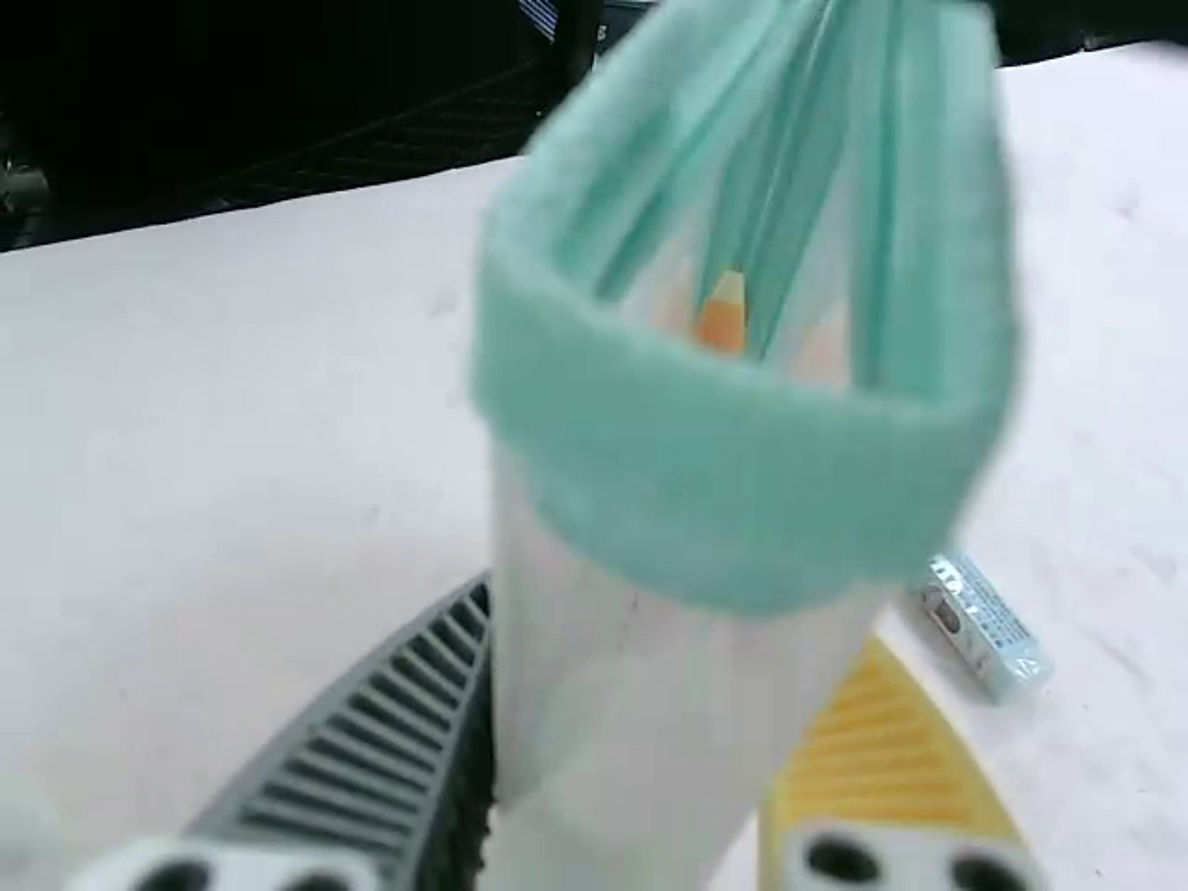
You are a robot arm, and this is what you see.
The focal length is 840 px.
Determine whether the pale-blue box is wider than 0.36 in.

Yep.

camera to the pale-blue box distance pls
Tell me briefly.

9.7 in.

